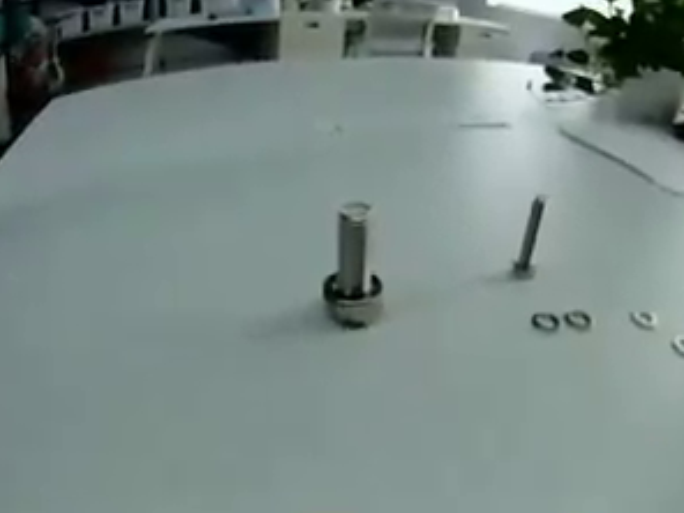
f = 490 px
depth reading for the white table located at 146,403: 9 inches.
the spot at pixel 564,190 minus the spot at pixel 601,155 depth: -5 inches.
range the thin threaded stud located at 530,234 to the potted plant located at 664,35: 31 inches.
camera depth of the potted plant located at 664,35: 30 inches.
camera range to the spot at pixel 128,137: 24 inches.
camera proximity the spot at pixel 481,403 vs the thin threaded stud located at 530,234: The spot at pixel 481,403.
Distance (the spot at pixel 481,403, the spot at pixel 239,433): 5 inches.
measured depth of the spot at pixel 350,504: 7 inches.
